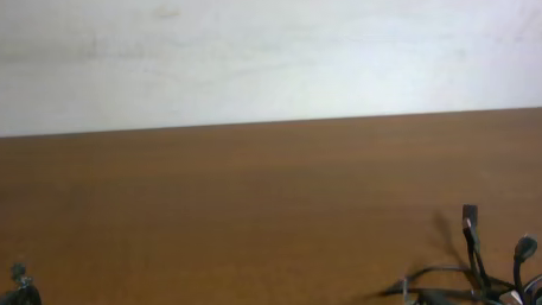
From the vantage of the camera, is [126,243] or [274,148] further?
[274,148]

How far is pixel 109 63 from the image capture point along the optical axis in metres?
0.56

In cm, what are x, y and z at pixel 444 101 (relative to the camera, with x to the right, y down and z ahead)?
(28.7, -8.4, 67.6)

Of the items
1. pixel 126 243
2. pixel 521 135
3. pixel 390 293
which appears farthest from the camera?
pixel 521 135

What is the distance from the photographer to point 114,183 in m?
0.46

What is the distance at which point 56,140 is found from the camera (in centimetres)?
57.1

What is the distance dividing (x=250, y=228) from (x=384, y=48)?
14.97 inches

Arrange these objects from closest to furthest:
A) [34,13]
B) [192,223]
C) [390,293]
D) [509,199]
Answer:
[390,293]
[192,223]
[509,199]
[34,13]

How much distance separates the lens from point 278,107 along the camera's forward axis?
0.63 m

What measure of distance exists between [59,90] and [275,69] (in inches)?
13.06

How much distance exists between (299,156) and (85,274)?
0.31 metres

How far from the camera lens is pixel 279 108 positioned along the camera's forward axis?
63.5 cm

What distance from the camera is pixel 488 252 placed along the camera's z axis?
37.0 centimetres

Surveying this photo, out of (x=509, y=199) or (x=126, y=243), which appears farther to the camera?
(x=509, y=199)

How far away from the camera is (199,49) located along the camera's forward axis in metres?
0.57

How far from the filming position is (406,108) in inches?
26.44

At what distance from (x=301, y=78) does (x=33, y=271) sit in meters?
0.45

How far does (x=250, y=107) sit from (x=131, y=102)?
0.620 feet

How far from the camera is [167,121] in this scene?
2.011ft

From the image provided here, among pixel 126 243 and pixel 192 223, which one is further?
pixel 192 223

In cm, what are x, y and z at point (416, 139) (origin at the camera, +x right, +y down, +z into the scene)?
(21.2, -1.8, 58.8)

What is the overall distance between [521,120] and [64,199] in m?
0.69

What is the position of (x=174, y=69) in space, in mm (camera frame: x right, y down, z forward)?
(-146, -125, 578)
